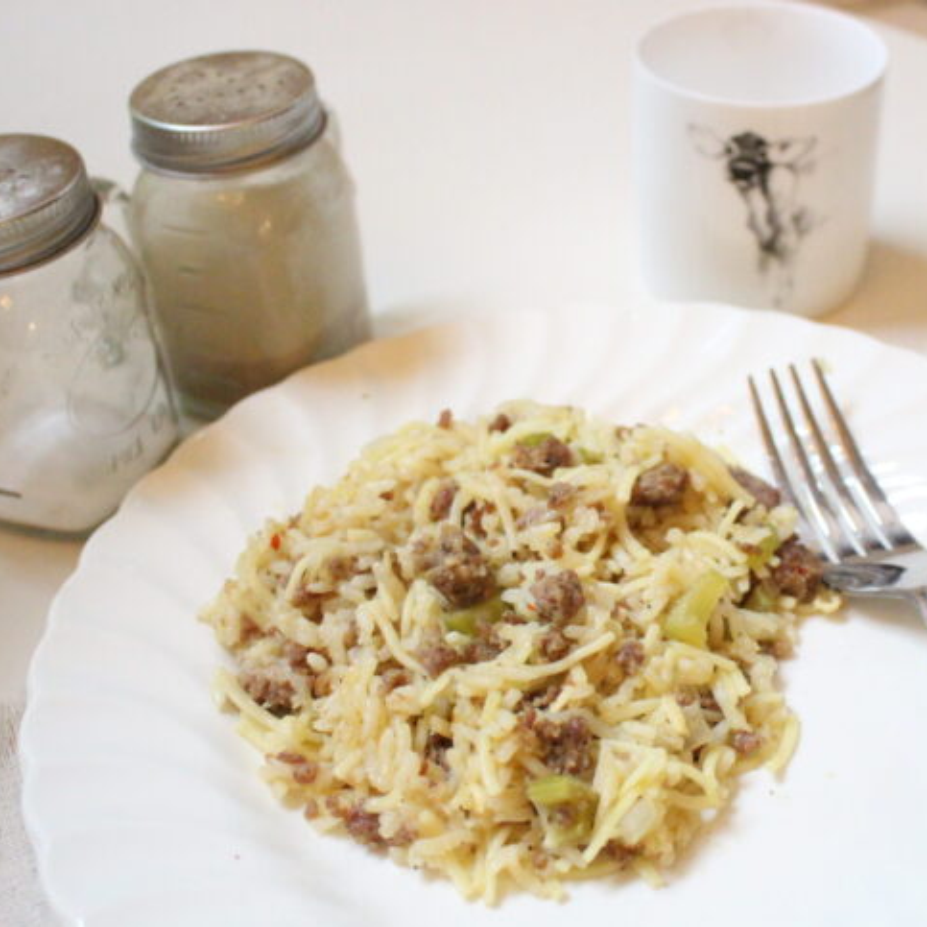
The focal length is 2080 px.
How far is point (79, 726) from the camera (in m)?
0.430
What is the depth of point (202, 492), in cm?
48.9
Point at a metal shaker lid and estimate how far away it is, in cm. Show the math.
Position in the image: (225, 112)
Endpoints: (133, 125), (317, 98)
Size in pixels = √((317 − 133)² + (125 − 98)²) = 186 px
True size ≈ 4.5 cm
Depth = focal length × true size / size in pixels = 2080 × 4.5 / 186 = 50.3 cm
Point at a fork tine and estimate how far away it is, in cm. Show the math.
Position in the image: (837, 478)
Endpoints: (789, 367), (872, 549)
Size in pixels = √((872 − 789)² + (549 − 367)²) = 200 px
True size ≈ 4.7 cm
Depth = focal length × true size / size in pixels = 2080 × 4.7 / 200 = 48.9 cm
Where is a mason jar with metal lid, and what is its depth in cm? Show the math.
Position in the image: (244, 225)
Endpoints: (221, 52), (263, 386)
Size in pixels = √((263 − 221)² + (386 − 52)²) = 337 px
True size ≈ 8.3 cm
Depth = focal length × true size / size in pixels = 2080 × 8.3 / 337 = 51.2 cm
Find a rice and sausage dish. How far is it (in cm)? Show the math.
Position in the image: (519, 643)
Endpoints: (219, 684), (835, 609)
Size in pixels = √((835 − 219)² + (684 − 609)²) = 621 px
True size ≈ 13.4 cm
Depth = focal length × true size / size in pixels = 2080 × 13.4 / 621 = 44.9 cm
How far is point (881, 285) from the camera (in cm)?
58.6
